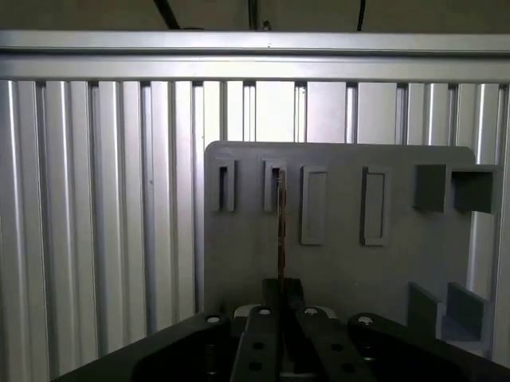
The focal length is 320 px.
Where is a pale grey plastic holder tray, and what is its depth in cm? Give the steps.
Location: (379, 214)
Edges: (205, 221), (468, 242)
Size in the image = √((468 − 205)² + (242 − 221)²) = 264 px
Real size ≈ 20.5 cm
Depth = focal length × real size / size in the image = 320 × 20.5 / 264 = 24.8 cm
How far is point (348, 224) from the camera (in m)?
0.239
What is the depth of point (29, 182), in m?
0.241
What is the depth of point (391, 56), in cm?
24.0
